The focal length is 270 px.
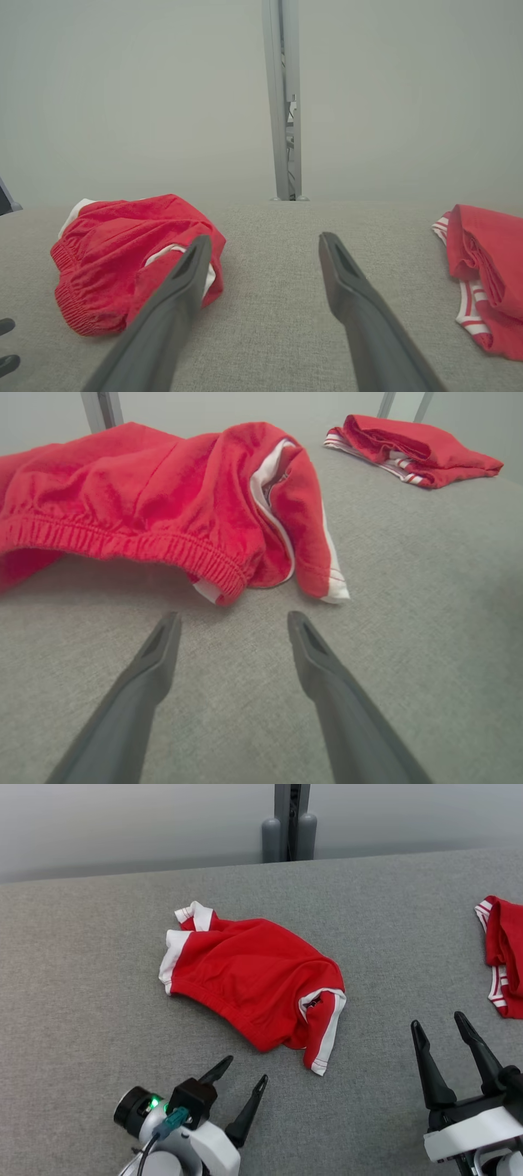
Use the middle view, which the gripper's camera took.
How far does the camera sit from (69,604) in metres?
0.141

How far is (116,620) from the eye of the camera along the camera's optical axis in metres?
0.138

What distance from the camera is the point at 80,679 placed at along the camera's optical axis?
0.372 feet

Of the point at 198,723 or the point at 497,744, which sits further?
the point at 497,744

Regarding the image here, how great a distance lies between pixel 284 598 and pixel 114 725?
12.4 cm

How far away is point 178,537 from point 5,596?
11.3cm

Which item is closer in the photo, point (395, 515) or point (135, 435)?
point (135, 435)

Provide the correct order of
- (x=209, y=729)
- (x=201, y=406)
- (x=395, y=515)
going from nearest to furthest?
1. (x=209, y=729)
2. (x=395, y=515)
3. (x=201, y=406)

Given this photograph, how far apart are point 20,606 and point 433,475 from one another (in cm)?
40.4

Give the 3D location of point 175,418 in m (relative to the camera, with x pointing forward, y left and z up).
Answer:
(0.603, 0.193, 0.384)

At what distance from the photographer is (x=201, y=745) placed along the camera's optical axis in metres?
0.107

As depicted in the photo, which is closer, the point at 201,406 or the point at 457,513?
the point at 457,513

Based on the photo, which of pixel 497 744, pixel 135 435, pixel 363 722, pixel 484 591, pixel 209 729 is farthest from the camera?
pixel 484 591

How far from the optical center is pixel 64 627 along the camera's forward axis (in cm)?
13.0

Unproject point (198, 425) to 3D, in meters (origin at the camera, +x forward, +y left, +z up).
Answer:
(0.642, 0.151, 0.390)

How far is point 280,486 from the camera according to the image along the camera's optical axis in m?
0.156

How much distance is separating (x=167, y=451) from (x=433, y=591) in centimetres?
20.2

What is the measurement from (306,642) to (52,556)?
17.2 centimetres

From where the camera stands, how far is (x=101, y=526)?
125 mm

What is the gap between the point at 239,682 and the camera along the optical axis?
128mm

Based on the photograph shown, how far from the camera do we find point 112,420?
1.729 ft

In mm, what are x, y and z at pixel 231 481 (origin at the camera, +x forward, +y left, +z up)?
(153, 17, 60)

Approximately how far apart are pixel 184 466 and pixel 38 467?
0.077 meters
